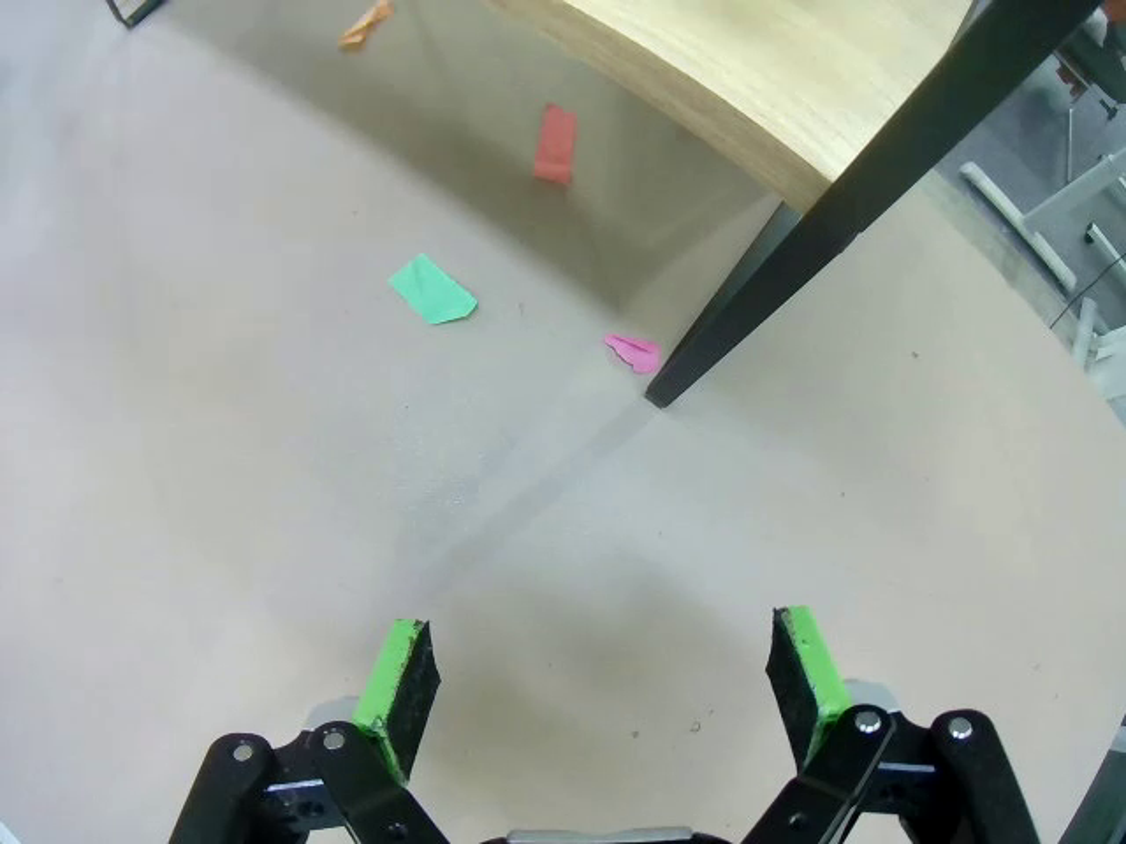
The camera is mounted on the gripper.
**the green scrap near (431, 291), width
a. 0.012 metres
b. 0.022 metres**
b. 0.022 metres

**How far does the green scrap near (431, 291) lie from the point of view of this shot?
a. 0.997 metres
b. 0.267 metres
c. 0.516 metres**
b. 0.267 metres

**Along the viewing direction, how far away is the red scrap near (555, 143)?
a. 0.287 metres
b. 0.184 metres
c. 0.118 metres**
a. 0.287 metres

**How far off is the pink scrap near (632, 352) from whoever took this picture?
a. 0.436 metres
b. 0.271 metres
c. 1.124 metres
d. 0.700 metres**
b. 0.271 metres

